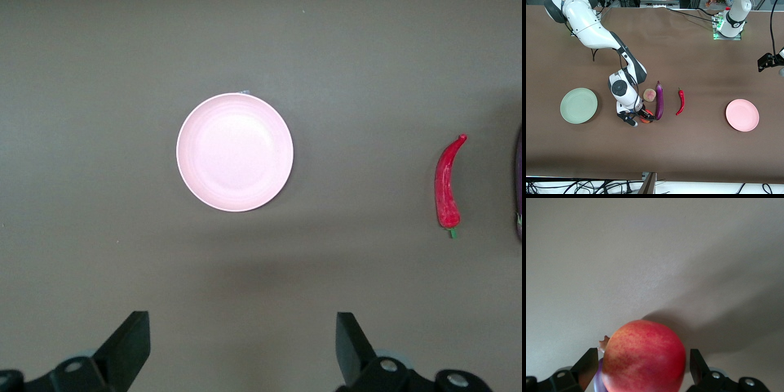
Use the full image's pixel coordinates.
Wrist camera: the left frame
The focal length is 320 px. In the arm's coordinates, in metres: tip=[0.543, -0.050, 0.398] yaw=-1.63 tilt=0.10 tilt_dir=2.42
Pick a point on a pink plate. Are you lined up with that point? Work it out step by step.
Pink plate: at (234, 152)
Going straight down, the gripper lands at: (271, 198)
Gap right in the picture ≈ -0.063 m
Gap up in the picture ≈ 0.079 m
Picture right, in the arm's axes = (cos(yaw), sin(yaw)) = (cos(-1.63), sin(-1.63)) = (-0.059, -0.998)
Picture up, in the arm's axes = (-sin(yaw), cos(yaw)) = (0.998, -0.059)
Move = gap right × picture right + gap up × picture up = -0.063 × (-0.059, -0.998) + 0.079 × (0.998, -0.059) = (0.083, 0.058) m
Goal = tip + move = (0.543, -0.050) + (0.083, 0.058) = (0.626, 0.008) m
Distance to move = √(0.083² + 0.058²) = 0.101 m
Lined up (within 0.02 m)? 0.101 ≥ 0.02, so no
